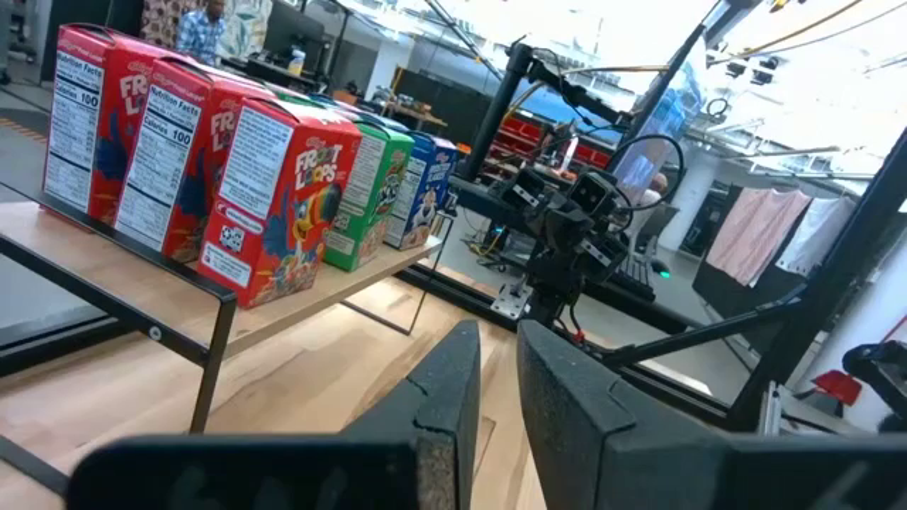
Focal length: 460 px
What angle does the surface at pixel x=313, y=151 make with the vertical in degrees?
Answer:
2
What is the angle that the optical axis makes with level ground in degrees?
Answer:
17
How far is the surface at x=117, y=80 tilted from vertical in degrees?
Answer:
7
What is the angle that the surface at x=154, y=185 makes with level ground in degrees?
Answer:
89
